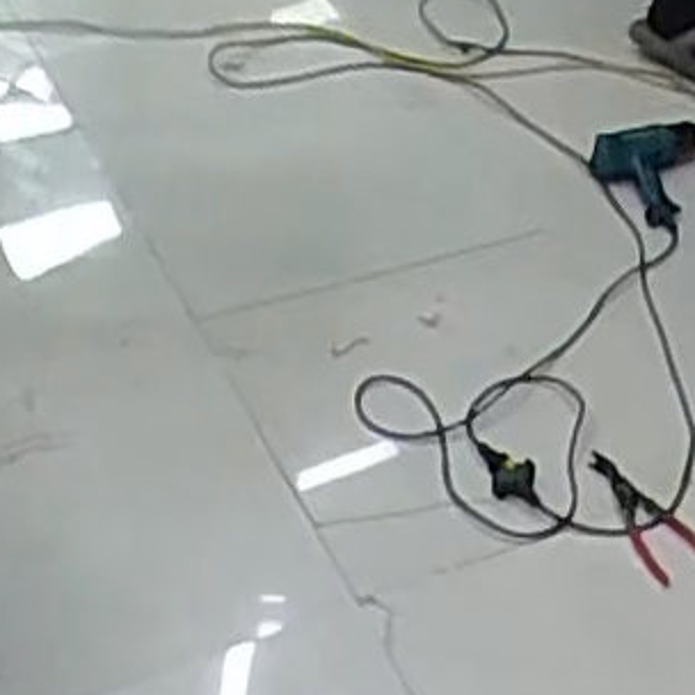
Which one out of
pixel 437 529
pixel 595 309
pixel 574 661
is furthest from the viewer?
pixel 595 309

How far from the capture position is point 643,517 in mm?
1901

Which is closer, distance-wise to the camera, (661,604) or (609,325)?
(661,604)

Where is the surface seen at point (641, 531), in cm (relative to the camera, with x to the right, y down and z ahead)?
(38.2, 23.9, 188.2)

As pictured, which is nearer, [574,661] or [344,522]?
[574,661]

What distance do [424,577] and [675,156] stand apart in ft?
2.993

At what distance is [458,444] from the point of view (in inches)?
79.04

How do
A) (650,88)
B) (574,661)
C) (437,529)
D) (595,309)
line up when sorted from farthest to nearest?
(650,88), (595,309), (437,529), (574,661)

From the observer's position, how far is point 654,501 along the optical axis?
75.26 inches

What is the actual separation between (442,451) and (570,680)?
41.8 cm

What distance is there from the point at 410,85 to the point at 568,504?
35.34 inches

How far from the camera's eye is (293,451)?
79.83 inches

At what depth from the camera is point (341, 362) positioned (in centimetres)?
212.9

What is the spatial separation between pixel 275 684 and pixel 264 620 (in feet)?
0.323

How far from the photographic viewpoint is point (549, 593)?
5.954 ft

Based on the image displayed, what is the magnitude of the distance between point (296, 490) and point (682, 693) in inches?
23.05

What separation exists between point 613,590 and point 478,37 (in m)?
1.362

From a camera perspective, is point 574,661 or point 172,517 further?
point 172,517

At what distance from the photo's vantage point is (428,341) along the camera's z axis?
6.963 feet

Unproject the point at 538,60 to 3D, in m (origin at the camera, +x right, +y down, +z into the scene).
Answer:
(0.343, -0.512, 2.638)

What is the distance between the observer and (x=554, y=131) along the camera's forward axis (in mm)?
2663

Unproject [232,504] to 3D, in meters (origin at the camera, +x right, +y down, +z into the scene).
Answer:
(-0.154, 0.210, 1.965)

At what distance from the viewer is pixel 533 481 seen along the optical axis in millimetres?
1941
